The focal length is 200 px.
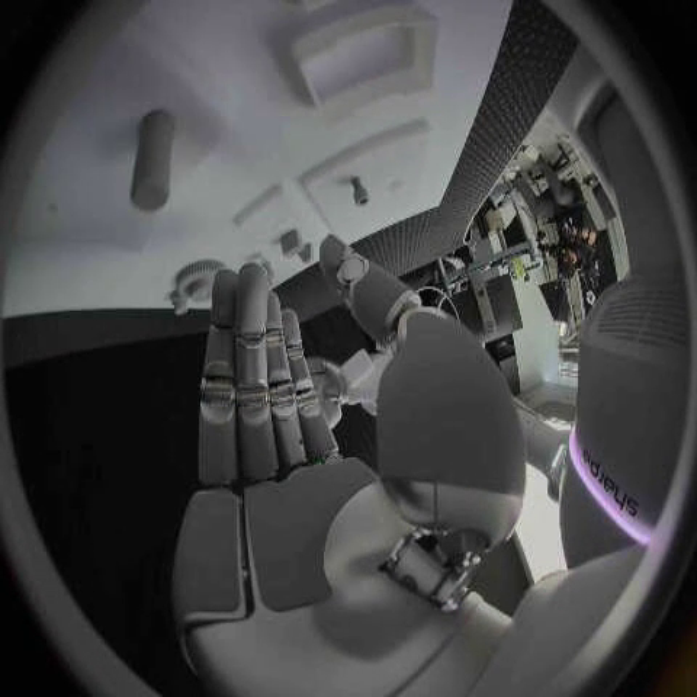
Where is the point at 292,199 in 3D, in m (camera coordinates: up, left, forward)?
(0.105, 0.045, 0.152)

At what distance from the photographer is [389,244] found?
364 mm

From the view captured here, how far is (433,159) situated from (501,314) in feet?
4.204

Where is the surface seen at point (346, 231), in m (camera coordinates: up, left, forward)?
(0.123, -0.005, 0.243)

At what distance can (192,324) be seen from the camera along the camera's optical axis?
303mm

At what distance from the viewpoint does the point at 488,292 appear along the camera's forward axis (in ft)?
3.456

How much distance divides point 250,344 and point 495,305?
4.662 feet

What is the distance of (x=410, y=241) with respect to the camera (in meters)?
0.383

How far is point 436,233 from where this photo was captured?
0.378 m

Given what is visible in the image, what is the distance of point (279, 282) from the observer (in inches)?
12.57

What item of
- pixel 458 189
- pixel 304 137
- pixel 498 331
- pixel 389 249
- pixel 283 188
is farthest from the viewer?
pixel 498 331

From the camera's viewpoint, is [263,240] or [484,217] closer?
[263,240]

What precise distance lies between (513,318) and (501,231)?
0.580 meters

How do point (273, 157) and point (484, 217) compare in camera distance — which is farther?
point (484, 217)

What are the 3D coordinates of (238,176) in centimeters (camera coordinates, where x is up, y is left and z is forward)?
(9.5, 7.2, 10.5)

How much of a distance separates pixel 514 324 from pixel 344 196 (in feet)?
4.608

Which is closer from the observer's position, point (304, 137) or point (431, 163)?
point (304, 137)

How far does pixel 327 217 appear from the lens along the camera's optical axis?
19.8cm

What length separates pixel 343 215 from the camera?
0.674 feet

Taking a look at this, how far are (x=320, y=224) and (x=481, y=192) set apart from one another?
0.948ft

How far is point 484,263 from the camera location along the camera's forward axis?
1014mm

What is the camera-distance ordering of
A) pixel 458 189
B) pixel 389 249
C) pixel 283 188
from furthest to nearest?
pixel 389 249 > pixel 458 189 > pixel 283 188

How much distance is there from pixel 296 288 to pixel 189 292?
23.2 centimetres
